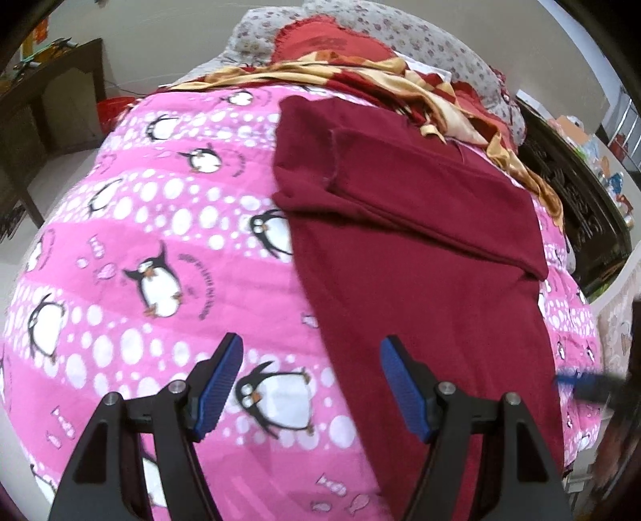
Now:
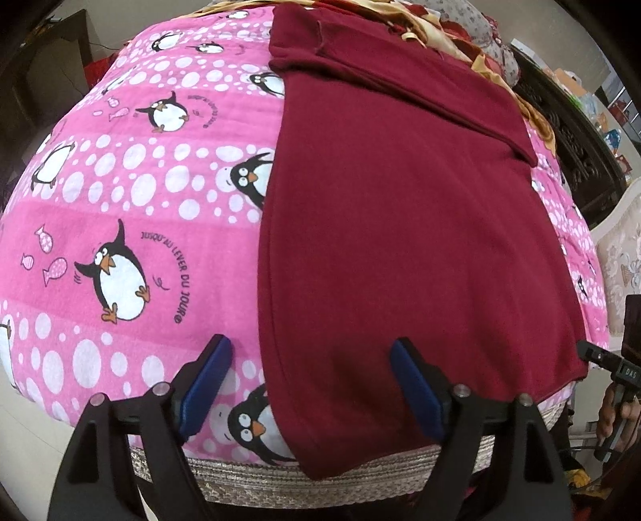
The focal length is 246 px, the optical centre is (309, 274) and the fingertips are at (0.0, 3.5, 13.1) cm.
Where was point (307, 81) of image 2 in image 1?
[315, 236]
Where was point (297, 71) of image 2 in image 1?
[304, 217]
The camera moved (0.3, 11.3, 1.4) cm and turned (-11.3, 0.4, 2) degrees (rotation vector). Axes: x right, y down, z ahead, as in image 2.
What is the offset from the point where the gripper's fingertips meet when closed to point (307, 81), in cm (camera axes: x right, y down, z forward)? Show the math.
Same point in image 1: (315, 236)
Lens distortion: too large to triangulate
Estimated depth ≈ 18.6 cm
Right of the camera ≈ -0.2 cm
Down from the camera ≈ -18.8 cm
From the fingertips = (right, down, depth) − fingertips = (-0.2, -18.8, 18.6) − (0.0, 3.5, 13.1) = (-0.2, -22.3, 5.5) cm
Would the fingertips close on that exact spot? no
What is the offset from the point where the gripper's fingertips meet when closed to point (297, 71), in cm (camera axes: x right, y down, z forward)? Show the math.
Same point in image 1: (304, 217)
Lens distortion: too large to triangulate
Estimated depth ≈ 18.4 cm
Right of the camera ≈ -1.2 cm
Down from the camera ≈ -20.2 cm
From the fingertips = (right, down, depth) − fingertips = (-1.2, -20.2, 18.4) − (0.0, 3.5, 13.1) = (-1.2, -23.7, 5.3) cm
Would the fingertips close on that exact spot? no
